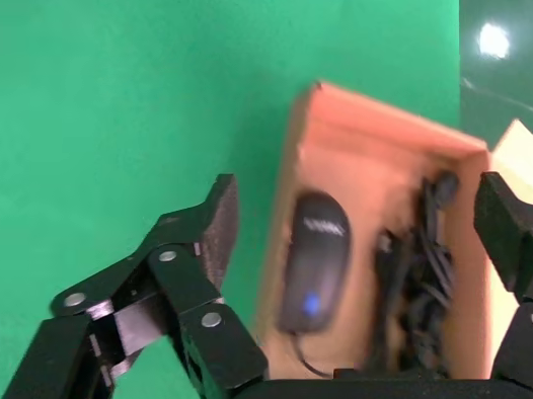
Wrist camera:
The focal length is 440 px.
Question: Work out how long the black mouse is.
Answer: 10.2 cm.

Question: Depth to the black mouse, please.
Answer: 31.5 cm.

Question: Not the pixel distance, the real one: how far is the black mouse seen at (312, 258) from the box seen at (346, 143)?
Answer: 11.5 cm.

